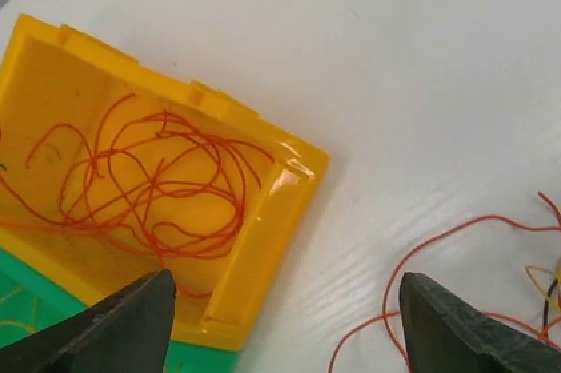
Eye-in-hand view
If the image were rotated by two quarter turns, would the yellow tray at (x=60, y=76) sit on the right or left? right
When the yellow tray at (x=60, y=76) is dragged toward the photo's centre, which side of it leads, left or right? right
